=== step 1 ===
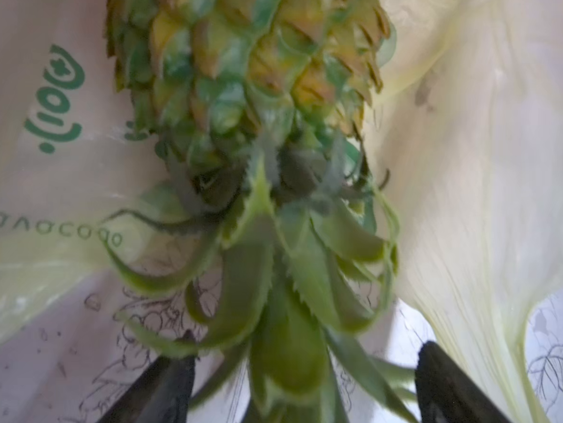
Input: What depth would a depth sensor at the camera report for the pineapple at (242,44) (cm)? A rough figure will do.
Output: The pineapple at (242,44) sits about 8 cm away.
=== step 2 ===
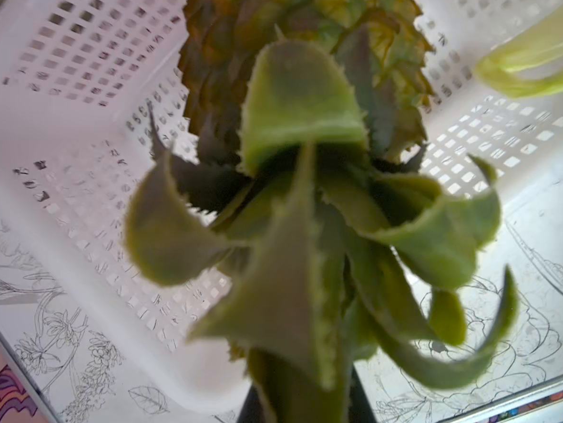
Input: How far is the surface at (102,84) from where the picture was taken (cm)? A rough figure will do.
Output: Approximately 27 cm.
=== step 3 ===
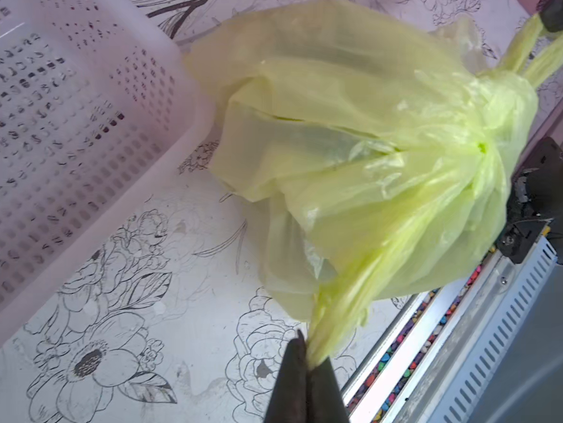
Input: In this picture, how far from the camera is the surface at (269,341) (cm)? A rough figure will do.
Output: 34 cm from the camera.
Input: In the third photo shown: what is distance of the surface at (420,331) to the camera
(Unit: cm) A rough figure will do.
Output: It's 38 cm away.
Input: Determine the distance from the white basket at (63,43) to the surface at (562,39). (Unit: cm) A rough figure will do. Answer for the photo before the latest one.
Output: ~28 cm
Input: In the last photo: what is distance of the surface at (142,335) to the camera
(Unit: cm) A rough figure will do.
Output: Somewhere near 32 cm.
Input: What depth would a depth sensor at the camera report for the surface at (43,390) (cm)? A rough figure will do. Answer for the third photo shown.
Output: About 30 cm.
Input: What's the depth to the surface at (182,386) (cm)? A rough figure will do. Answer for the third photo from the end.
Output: Its depth is about 9 cm.
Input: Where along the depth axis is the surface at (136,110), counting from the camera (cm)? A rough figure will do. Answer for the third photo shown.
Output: Its depth is about 33 cm.
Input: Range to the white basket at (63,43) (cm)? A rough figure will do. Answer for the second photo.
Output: Depth: 22 cm.
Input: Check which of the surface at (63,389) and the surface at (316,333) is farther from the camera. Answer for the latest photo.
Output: That would be the surface at (63,389).
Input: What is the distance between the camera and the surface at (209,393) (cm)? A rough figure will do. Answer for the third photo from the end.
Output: About 14 cm from the camera.
